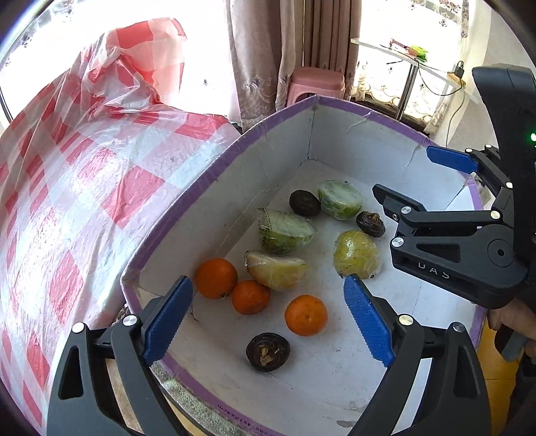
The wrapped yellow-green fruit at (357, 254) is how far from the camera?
0.210 m.
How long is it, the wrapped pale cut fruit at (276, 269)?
0.055 m.
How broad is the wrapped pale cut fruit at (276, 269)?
0.031 m.
